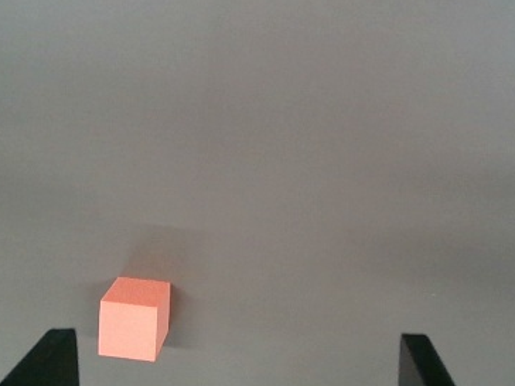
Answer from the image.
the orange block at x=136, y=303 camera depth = 56.5 cm
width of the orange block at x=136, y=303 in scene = 7.2 cm
